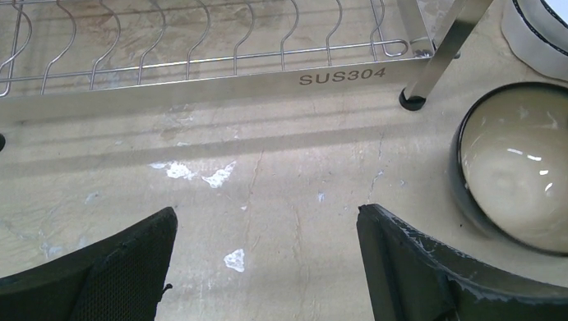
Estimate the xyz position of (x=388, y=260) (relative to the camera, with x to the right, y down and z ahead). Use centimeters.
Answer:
(3.2, 3.1, 10.9)

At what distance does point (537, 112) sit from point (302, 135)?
0.186 m

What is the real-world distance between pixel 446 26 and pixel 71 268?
9.76 inches

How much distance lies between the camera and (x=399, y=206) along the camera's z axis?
29.0 cm

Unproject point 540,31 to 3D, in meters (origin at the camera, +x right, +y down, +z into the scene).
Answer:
(0.221, -0.111, 0.294)

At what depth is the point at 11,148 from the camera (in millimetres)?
313

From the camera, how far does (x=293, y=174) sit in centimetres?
30.2

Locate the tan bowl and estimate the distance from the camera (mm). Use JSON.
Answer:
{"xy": [529, 174], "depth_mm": 282}

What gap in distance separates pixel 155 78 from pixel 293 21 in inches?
5.86

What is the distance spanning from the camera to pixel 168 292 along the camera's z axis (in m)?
0.271

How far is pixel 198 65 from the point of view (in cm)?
34.1

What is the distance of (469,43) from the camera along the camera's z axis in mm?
347

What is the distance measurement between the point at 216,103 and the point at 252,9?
0.376 feet

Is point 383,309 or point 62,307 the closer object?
point 62,307

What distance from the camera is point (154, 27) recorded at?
35.8cm

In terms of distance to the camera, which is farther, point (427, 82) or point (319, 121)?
point (319, 121)

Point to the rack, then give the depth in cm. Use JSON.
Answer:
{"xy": [184, 84], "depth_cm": 25.9}

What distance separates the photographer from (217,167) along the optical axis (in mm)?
305

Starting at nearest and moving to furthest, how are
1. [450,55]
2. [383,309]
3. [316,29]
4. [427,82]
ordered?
[383,309] < [450,55] < [427,82] < [316,29]
